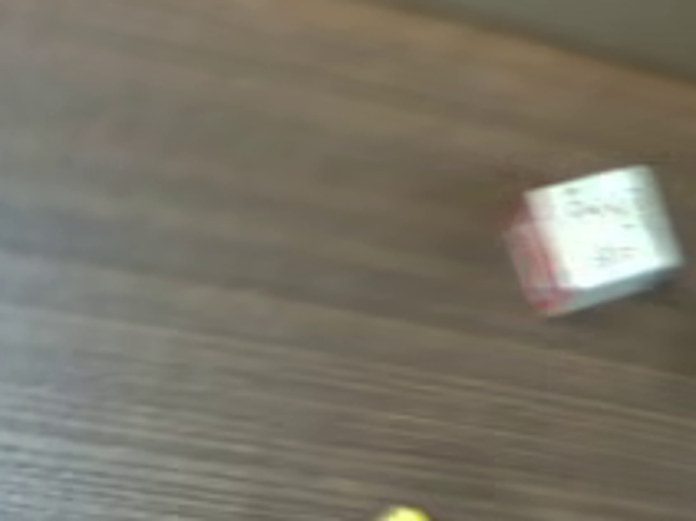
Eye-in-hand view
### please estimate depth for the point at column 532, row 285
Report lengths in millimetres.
Estimated at 306 millimetres.

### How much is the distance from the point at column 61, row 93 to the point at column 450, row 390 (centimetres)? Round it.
My estimate is 14 centimetres.

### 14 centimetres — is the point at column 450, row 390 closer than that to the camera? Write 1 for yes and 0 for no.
0

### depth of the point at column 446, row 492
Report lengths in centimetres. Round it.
About 29 centimetres from the camera.

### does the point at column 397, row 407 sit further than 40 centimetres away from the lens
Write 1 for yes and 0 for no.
0

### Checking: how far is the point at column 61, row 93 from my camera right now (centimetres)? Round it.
The point at column 61, row 93 sits about 32 centimetres away.

